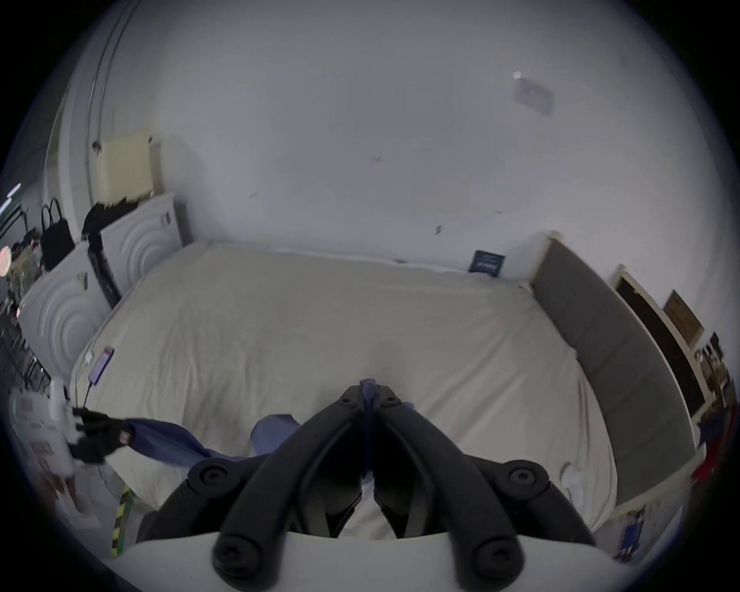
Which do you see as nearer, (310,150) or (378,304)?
(378,304)

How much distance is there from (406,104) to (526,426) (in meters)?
1.21

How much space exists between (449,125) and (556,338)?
0.98m

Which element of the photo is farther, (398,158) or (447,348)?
(398,158)

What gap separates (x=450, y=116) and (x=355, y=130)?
1.367ft

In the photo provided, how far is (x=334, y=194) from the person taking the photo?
3.165 feet

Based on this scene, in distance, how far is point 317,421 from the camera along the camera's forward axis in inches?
3.01

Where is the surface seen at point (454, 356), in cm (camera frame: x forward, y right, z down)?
(59.6, 24.6, 17.6)

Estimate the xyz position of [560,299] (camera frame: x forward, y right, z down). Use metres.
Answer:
(0.715, 0.830, 0.012)

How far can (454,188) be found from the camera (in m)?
0.87

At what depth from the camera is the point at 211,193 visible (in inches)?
39.87

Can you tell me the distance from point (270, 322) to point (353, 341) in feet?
0.89

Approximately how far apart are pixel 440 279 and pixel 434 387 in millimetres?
542

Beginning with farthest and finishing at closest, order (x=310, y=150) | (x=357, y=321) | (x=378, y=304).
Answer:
(x=310, y=150), (x=378, y=304), (x=357, y=321)

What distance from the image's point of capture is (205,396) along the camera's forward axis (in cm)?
40.8

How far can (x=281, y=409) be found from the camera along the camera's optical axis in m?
0.43

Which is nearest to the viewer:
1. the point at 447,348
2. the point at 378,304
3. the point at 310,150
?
the point at 447,348

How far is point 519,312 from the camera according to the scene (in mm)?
782

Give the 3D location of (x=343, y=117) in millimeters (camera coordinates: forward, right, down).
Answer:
(746, -118, -785)

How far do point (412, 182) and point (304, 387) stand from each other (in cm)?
90.4

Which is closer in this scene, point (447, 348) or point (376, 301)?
point (447, 348)

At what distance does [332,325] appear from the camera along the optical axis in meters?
0.66

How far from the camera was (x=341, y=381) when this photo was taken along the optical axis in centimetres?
51.2
